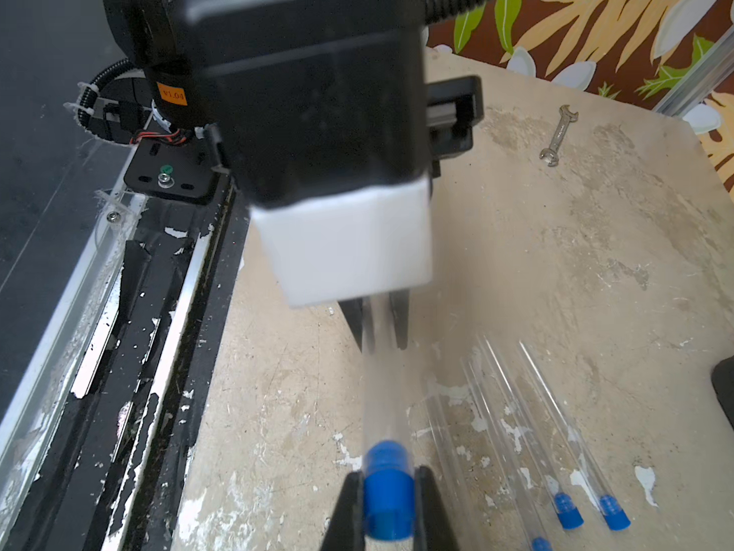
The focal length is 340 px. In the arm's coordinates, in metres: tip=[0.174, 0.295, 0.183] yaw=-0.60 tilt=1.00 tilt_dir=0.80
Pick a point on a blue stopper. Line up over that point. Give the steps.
Blue stopper: at (390, 485)
Where the gripper would land: (385, 491)
Gap right in the image ~ -0.001 m
Gap up in the image ~ 0.001 m
Image right, in the arm's axes = (cos(yaw), sin(yaw)) = (cos(-0.60), sin(-0.60)) = (0.825, -0.565)
Image up, in the arm's axes = (-sin(yaw), cos(yaw)) = (0.565, 0.825)
Move = gap right * image right + gap up * image up = -0.001 * (0.825, -0.565) + 0.001 * (0.565, 0.825) = (0.000, 0.001) m
Goal = tip + move = (0.174, 0.295) + (0.000, 0.001) = (0.174, 0.296) m
Length of the move = sqrt(0.000**2 + 0.001**2) = 0.001 m
Lined up to begin with (within 0.02 m)? 0.001 < 0.02, so yes
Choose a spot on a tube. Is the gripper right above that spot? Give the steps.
Tube: at (613, 514)
Where the gripper would land: (385, 491)
Gap right in the image ~ 0.230 m
Gap up in the image ~ -0.009 m
Image right, in the arm's axes = (cos(yaw), sin(yaw)) = (cos(-0.60), sin(-0.60)) = (0.825, -0.565)
Image up, in the arm's axes = (-sin(yaw), cos(yaw)) = (0.565, 0.825)
Move = gap right * image right + gap up * image up = 0.230 * (0.825, -0.565) + (-0.009) * (0.565, 0.825) = (0.185, -0.137) m
Goal = tip + move = (0.174, 0.295) + (0.185, -0.137) = (0.359, 0.158) m
Length of the move = sqrt(0.185**2 + (-0.137)**2) = 0.230 m
Lined up (within 0.02 m)? 0.230 >= 0.02, so no
